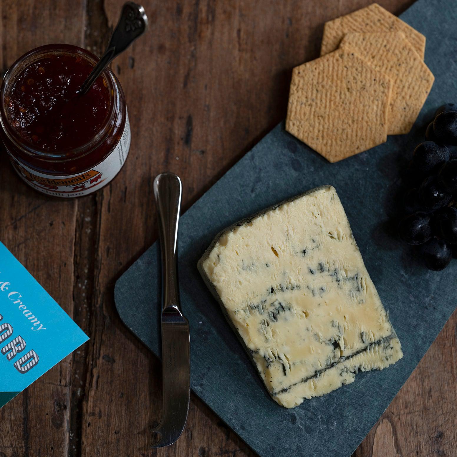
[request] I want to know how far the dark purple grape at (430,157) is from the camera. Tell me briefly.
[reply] Looks like 388mm.
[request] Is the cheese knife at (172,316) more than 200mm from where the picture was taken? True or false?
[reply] True.
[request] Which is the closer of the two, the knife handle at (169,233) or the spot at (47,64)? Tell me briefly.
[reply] I'd say the spot at (47,64).
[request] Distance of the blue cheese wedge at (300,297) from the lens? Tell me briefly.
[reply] About 388mm.
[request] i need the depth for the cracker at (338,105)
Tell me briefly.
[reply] Roughly 413mm.
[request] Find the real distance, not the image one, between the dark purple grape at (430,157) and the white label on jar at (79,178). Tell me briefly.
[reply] Roughly 203mm in a straight line.
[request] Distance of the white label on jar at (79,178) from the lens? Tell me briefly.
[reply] It's 361mm away.
